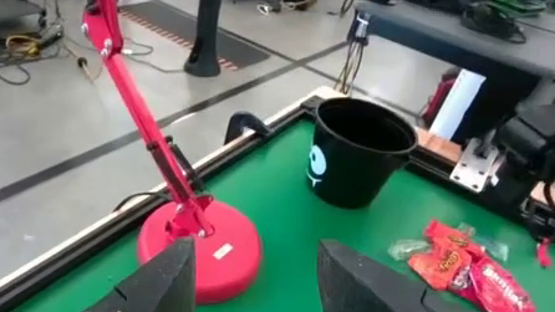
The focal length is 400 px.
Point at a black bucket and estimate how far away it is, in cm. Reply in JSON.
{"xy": [340, 180], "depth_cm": 56.6}
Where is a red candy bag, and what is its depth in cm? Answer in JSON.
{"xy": [504, 298], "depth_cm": 48.6}
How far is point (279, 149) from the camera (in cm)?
69.3
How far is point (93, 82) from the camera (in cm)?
252.0
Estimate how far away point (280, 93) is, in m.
2.730
